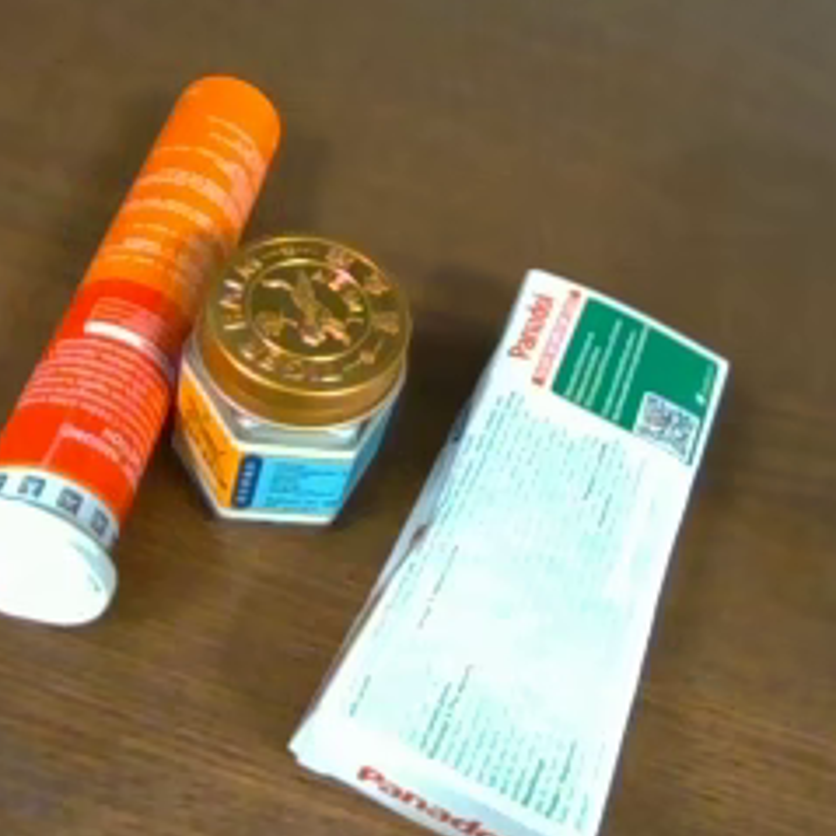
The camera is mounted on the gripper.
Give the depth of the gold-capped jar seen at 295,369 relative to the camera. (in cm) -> The camera is 20.4 cm from the gold-capped jar seen at 295,369.
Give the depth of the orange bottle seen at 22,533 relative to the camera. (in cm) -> The camera is 19.7 cm from the orange bottle seen at 22,533.
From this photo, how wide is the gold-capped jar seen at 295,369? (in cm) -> I'd estimate 3.9 cm.
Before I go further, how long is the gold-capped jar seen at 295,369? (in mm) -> around 58 mm
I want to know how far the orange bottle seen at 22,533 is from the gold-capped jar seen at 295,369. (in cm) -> Approximately 5.5 cm.
